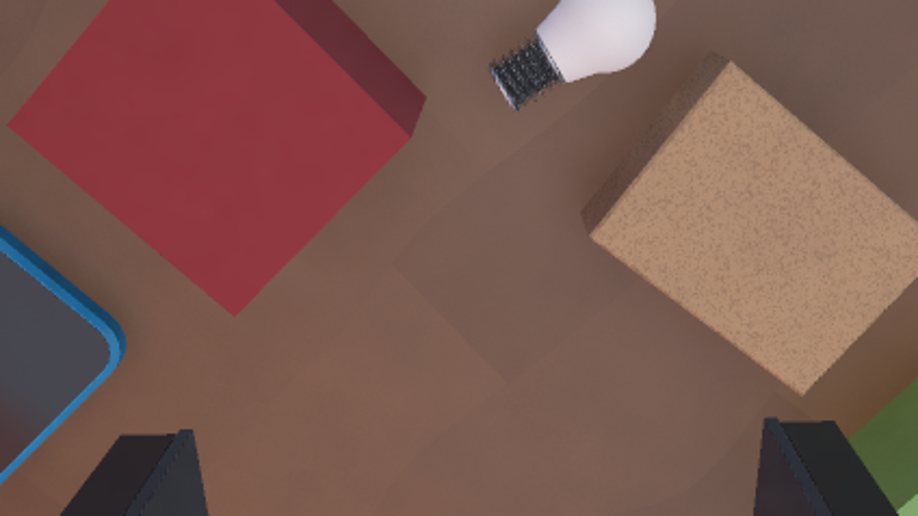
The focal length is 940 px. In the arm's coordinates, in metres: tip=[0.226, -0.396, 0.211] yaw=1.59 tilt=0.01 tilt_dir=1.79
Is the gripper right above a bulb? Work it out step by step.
Bulb: at (581, 37)
Where the gripper would land: (484, 212)
Gap right in the picture ≈ 0.023 m
Gap up in the picture ≈ 0.045 m
Picture right, in the arm's axes = (cos(yaw), sin(yaw)) = (cos(1.59), sin(1.59)) = (-0.019, 1.000)
Picture up, in the arm's axes = (-sin(yaw), cos(yaw)) = (-1.000, -0.019)
Move = gap right × picture right + gap up × picture up = 0.023 × (-0.019, 1.000) + 0.045 × (-1.000, -0.019) = (-0.045, 0.022) m
Goal = tip + move = (0.226, -0.396) + (-0.045, 0.022) = (0.181, -0.374) m
Distance to move = √((-0.045)² + 0.022²) = 0.050 m
Lined up (within 0.02 m)? 0.050 ≥ 0.02, so no
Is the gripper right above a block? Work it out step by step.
Block: at (221, 120)
Where the gripper would land: (484, 212)
Gap right in the picture ≈ -0.050 m
Gap up in the picture ≈ 0.034 m
Picture right, in the arm's axes = (cos(yaw), sin(yaw)) = (cos(1.59), sin(1.59)) = (-0.019, 1.000)
Picture up, in the arm's axes = (-sin(yaw), cos(yaw)) = (-1.000, -0.019)
Move = gap right × picture right + gap up × picture up = -0.050 × (-0.019, 1.000) + 0.034 × (-1.000, -0.019) = (-0.033, -0.051) m
Goal = tip + move = (0.226, -0.396) + (-0.033, -0.051) = (0.193, -0.447) m
Distance to move = √((-0.033)² + (-0.051)²) = 0.061 m
Lined up (within 0.02 m)? 0.061 ≥ 0.02, so no
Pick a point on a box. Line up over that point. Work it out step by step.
Box: at (756, 226)
Where the gripper would land: (484, 212)
Gap right in the picture ≈ 0.066 m
Gap up in the picture ≈ 0.002 m
Picture right, in the arm's axes = (cos(yaw), sin(yaw)) = (cos(1.59), sin(1.59)) = (-0.019, 1.000)
Picture up, in the arm's axes = (-sin(yaw), cos(yaw)) = (-1.000, -0.019)
Move = gap right × picture right + gap up × picture up = 0.066 × (-0.019, 1.000) + 0.002 × (-1.000, -0.019) = (-0.003, 0.066) m
Goal = tip + move = (0.226, -0.396) + (-0.003, 0.066) = (0.223, -0.330) m
Distance to move = √((-0.003)² + 0.066²) = 0.066 m
Lined up already (within 0.02 m)? 0.066 ≥ 0.02, so no
